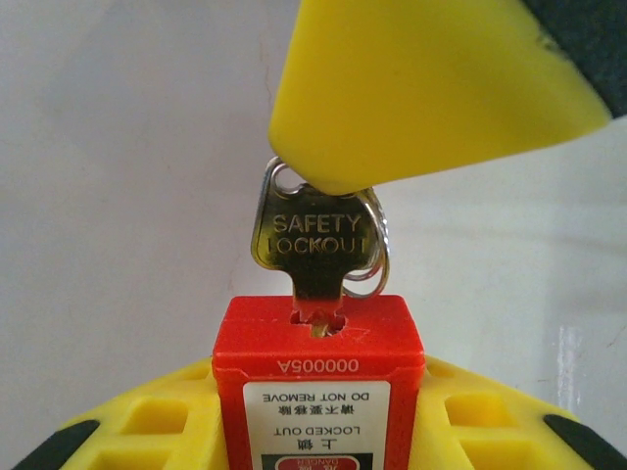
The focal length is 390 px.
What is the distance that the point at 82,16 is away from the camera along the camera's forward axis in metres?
0.415

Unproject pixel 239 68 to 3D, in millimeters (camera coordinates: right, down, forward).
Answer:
(-67, -149, 343)

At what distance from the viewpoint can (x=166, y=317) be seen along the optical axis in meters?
0.245

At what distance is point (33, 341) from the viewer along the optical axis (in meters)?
0.250

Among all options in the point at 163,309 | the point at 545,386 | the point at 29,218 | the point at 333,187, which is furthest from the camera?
the point at 29,218

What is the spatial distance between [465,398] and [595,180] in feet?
0.800

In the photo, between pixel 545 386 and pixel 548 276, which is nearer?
pixel 545 386

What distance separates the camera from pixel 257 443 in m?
0.072

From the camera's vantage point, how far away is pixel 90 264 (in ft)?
0.889

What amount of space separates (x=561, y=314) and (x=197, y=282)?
0.220 m

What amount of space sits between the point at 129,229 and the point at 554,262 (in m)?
0.284

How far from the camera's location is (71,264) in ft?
0.895

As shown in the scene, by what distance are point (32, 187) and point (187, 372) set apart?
0.313 metres

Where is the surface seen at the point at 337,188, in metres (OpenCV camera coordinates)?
(0.004, -0.007, 0.061)

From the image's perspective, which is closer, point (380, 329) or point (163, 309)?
point (380, 329)

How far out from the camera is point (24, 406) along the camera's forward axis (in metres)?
0.231

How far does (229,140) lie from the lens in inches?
12.05
